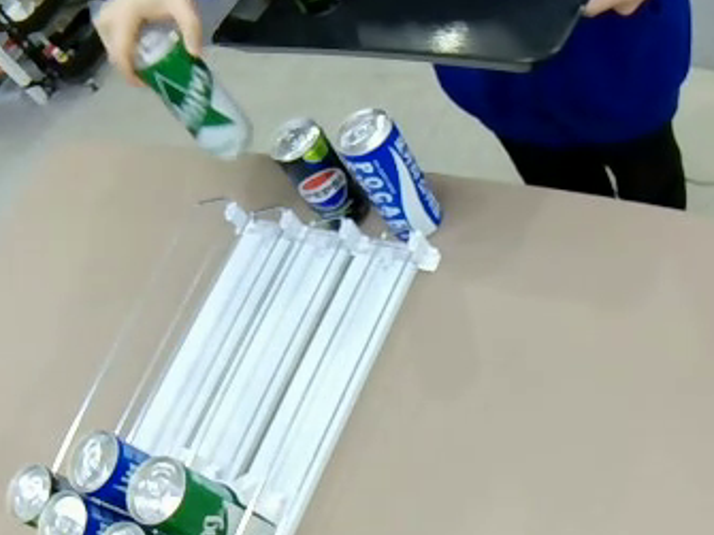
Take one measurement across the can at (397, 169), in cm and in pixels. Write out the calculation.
Real span ≈ 5.0 cm
Edge pixels: (366, 189), (415, 159)
Span in the image = √((415 − 366)² + (189 − 159)²) = 57 px
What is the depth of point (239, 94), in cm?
237.6
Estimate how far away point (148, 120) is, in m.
2.426
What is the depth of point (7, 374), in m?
0.882
